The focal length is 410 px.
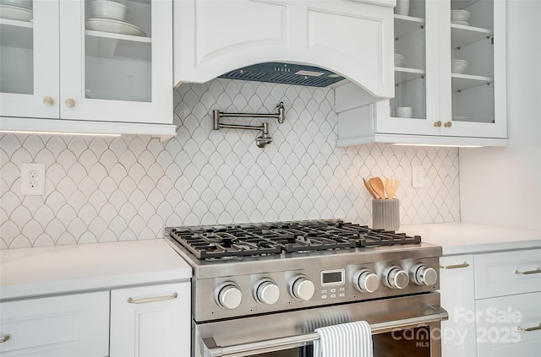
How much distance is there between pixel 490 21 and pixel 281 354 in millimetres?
2012

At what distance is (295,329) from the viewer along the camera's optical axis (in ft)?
4.55

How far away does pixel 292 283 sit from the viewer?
137cm

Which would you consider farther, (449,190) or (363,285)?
(449,190)

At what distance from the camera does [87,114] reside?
4.78 ft

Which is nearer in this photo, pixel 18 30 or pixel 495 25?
pixel 18 30

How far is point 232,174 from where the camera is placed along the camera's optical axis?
2.03 m

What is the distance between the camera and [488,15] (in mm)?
2227

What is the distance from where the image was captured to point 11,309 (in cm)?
115

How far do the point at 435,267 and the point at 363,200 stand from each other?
74 centimetres

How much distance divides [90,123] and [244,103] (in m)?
0.80

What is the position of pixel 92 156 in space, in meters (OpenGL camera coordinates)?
(-0.77, 0.09, -1.78)

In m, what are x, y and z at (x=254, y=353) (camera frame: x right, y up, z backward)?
(-0.05, -0.55, -1.29)

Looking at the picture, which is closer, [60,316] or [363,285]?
[60,316]

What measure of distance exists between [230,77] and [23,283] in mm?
1208

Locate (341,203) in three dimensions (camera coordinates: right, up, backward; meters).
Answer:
(0.39, -0.14, -2.26)

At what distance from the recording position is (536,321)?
6.23 ft

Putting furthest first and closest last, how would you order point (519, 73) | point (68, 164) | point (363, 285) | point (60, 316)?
point (519, 73) → point (68, 164) → point (363, 285) → point (60, 316)

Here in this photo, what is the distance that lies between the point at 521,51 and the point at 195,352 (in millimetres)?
2176

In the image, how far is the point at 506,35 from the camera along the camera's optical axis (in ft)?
7.36

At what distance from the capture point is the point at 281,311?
1383mm

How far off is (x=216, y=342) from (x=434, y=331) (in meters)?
0.85

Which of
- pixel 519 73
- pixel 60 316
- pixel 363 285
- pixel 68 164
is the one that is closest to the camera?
pixel 60 316
